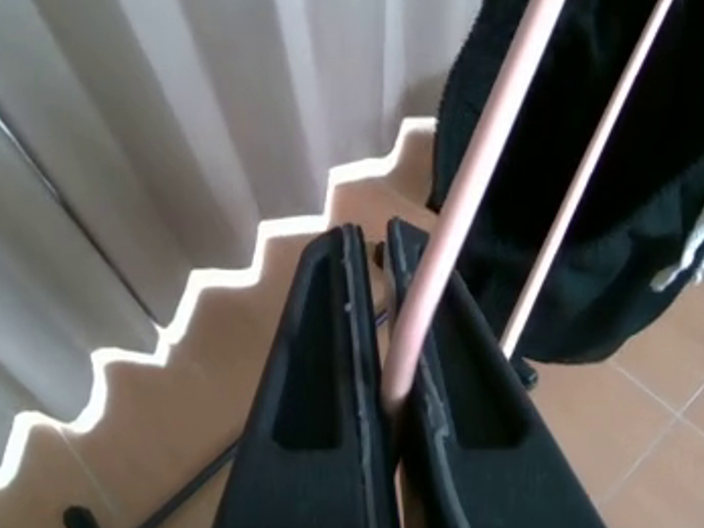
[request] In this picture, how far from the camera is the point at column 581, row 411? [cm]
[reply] about 127.1 centimetres
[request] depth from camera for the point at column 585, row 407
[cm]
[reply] about 127.6 centimetres
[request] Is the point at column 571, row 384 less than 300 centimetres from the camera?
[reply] yes
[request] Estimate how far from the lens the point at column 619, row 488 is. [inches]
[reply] about 46.7 inches
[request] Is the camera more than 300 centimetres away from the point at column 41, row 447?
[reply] no
